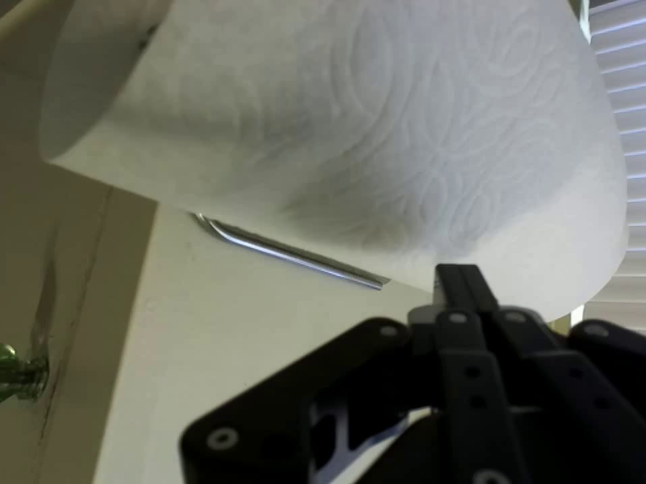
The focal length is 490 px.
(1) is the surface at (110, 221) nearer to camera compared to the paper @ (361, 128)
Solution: Nope.
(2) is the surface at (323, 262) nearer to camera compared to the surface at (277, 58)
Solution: Nope.
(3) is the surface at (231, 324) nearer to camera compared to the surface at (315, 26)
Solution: Nope.
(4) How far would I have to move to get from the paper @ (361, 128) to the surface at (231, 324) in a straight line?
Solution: 14.5 centimetres.
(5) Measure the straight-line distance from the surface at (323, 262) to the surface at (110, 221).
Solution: 11.3 centimetres.
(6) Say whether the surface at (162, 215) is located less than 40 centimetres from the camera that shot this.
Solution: Yep.
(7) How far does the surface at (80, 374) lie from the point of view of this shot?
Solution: 22.5 centimetres.
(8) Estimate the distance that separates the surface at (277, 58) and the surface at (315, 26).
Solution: 1.1 centimetres.
